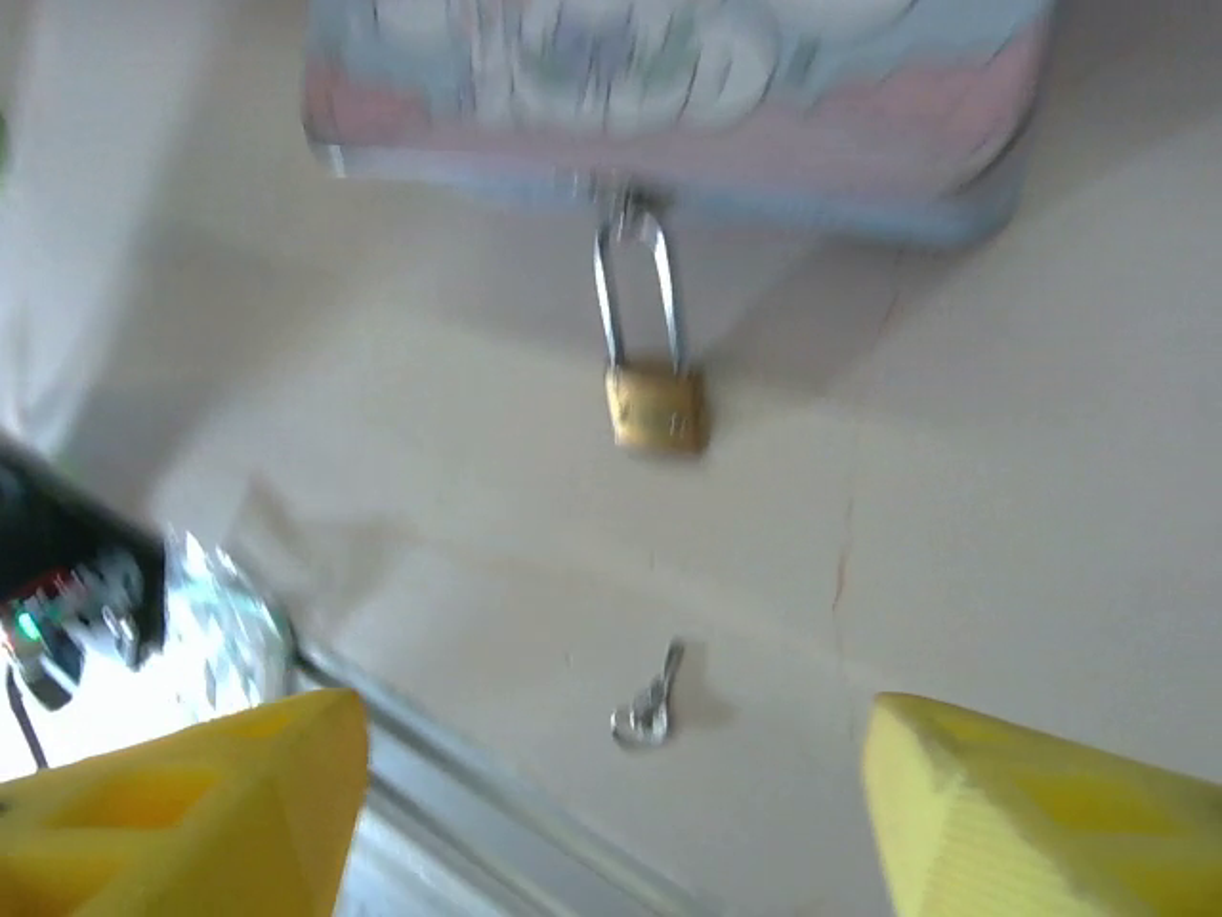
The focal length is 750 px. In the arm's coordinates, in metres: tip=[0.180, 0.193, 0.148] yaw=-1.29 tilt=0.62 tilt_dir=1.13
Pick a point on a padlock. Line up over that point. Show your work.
Padlock: pixel (655, 396)
Spot straight below the gripper: (843, 549)
Error right in the picture ≈ -0.052 m
Error up in the picture ≈ 0.043 m
Picture right, in the arm's axes = (cos(yaw), sin(yaw)) = (cos(-1.29), sin(-1.29)) = (0.277, -0.961)
Picture up, in the arm's axes = (-sin(yaw), cos(yaw)) = (0.961, 0.277)
Move = error right · picture right + error up · picture up = -0.052 · (0.277, -0.961) + 0.043 · (0.961, 0.277) = (0.027, 0.062) m
New position = tip + move = (0.180, 0.193) + (0.027, 0.062) = (0.207, 0.255) m
Length of the move = √(0.027² + 0.062²) = 0.068 m
Lined up before moving (within 0.02 m)? 0.068 ≥ 0.02, so no
